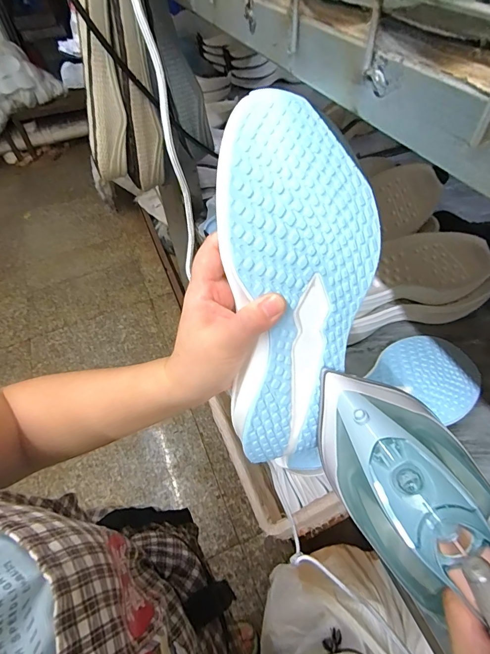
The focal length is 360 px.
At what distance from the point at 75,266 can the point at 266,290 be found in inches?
86.31

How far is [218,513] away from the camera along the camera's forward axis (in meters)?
1.238

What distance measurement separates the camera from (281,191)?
0.221m

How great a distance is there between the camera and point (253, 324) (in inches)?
9.07

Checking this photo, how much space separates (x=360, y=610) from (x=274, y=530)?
27.2 cm

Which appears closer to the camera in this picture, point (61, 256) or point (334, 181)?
point (334, 181)

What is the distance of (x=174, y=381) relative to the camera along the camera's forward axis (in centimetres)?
27.2

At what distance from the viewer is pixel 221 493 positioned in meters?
1.272

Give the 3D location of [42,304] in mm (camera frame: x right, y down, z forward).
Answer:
(-1079, -117, 1934)

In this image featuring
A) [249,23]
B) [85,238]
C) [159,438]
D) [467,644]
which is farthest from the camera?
[85,238]

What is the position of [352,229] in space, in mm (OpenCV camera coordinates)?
(71, -65, 241)

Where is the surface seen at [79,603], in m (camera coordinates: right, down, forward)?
(-0.091, 0.152, 0.200)

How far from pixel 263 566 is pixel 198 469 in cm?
37.2

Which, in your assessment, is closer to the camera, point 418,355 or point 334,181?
point 334,181

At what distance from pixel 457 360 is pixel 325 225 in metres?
0.322

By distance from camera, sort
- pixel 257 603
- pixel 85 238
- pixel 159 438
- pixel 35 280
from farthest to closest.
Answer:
1. pixel 85 238
2. pixel 35 280
3. pixel 159 438
4. pixel 257 603

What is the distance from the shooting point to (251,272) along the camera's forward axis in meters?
0.226

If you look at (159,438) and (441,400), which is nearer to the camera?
(441,400)

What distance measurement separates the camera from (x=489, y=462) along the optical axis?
40.7 centimetres

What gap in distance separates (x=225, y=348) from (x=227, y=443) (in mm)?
688

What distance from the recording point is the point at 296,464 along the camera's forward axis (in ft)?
1.275

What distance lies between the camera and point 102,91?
17.17 inches

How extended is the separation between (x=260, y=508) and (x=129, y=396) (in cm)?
62.0
